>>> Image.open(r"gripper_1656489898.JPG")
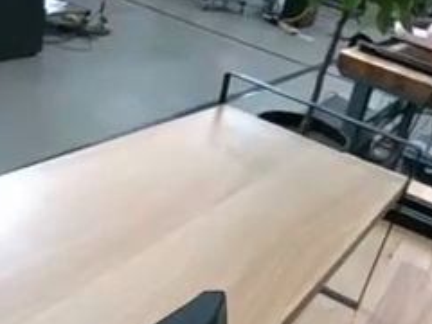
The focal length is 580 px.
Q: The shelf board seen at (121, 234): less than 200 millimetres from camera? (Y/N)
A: N.
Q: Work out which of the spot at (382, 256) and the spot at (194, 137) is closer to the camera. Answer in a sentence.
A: For the spot at (382, 256) versus the spot at (194, 137), closer to the camera is the spot at (194, 137).
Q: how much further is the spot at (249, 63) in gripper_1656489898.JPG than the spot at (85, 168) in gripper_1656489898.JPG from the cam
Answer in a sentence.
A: The spot at (249, 63) in gripper_1656489898.JPG is more remote from the camera than the spot at (85, 168) in gripper_1656489898.JPG by 4458 millimetres.
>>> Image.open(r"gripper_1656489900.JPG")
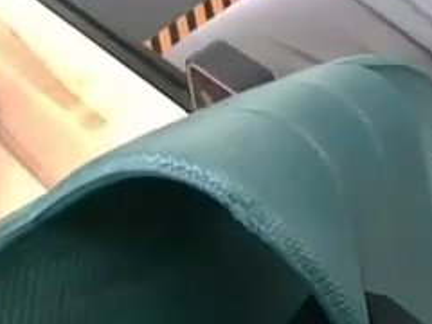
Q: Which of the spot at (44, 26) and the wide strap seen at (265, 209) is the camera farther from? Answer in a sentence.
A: Of the spot at (44, 26) and the wide strap seen at (265, 209), the more distant from the viewpoint is the spot at (44, 26).
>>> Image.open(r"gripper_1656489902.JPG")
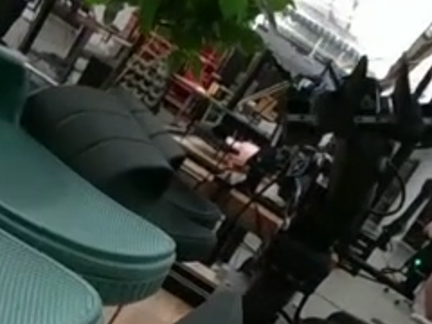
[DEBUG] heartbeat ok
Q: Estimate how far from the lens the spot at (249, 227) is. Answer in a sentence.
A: The range from the camera to the spot at (249, 227) is 1833 millimetres.
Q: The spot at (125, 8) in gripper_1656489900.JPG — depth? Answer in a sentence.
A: The distance from the camera to the spot at (125, 8) in gripper_1656489900.JPG comes out to 1120 millimetres.
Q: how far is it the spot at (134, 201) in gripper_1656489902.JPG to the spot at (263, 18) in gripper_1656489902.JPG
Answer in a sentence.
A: The direct distance between the spot at (134, 201) in gripper_1656489902.JPG and the spot at (263, 18) in gripper_1656489902.JPG works out to 330 millimetres.
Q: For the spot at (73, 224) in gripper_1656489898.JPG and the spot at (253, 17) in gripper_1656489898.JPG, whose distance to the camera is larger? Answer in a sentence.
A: As for the spot at (73, 224) in gripper_1656489898.JPG and the spot at (253, 17) in gripper_1656489898.JPG, the farther away is the spot at (253, 17) in gripper_1656489898.JPG.
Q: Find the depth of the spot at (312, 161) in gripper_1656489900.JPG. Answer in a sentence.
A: The camera is separated from the spot at (312, 161) in gripper_1656489900.JPG by 103 millimetres.
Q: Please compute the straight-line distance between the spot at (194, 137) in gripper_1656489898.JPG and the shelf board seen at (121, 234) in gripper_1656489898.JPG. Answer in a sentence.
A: The segment joining the spot at (194, 137) in gripper_1656489898.JPG and the shelf board seen at (121, 234) in gripper_1656489898.JPG has a length of 175 millimetres.
